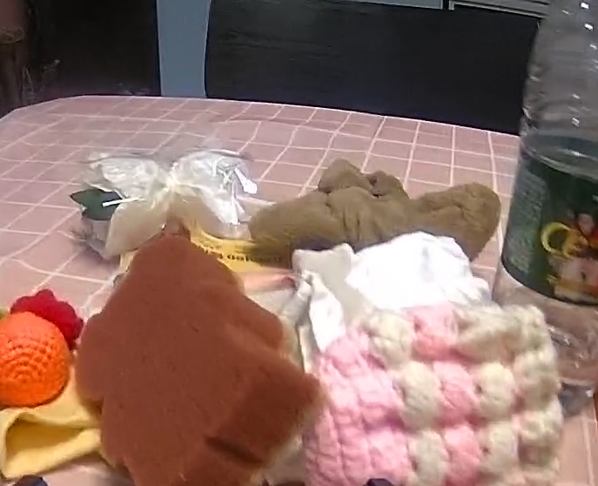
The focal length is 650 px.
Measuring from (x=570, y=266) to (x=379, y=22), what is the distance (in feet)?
1.837

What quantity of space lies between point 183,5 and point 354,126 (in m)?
1.549

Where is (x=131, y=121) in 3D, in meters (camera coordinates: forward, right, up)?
(0.661, -0.171, 0.130)

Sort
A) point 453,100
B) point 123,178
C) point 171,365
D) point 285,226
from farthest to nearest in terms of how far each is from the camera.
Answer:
point 453,100 > point 123,178 > point 285,226 > point 171,365

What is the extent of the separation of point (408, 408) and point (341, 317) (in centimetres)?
4.8

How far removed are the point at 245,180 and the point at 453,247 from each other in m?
0.146

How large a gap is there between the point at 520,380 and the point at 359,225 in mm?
121

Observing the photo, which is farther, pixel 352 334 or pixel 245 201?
pixel 245 201

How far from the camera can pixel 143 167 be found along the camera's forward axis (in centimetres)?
37.9

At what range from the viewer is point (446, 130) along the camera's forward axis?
655 millimetres

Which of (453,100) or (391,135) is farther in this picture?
(453,100)

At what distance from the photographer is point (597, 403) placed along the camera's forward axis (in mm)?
276

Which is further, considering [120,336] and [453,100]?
[453,100]

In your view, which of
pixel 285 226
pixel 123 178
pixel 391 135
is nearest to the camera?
pixel 285 226

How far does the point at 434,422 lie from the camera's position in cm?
19.5

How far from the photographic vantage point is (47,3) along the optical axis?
2.741 metres

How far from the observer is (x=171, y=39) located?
6.725 feet

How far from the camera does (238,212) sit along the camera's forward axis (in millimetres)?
375

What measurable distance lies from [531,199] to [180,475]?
0.546 ft

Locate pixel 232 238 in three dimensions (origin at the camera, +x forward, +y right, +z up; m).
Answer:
(0.366, -0.037, 0.003)

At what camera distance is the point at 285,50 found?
0.754m

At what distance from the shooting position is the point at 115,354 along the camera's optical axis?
0.762 ft

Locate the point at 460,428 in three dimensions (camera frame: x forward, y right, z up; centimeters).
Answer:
(19.7, 5.2, -5.7)
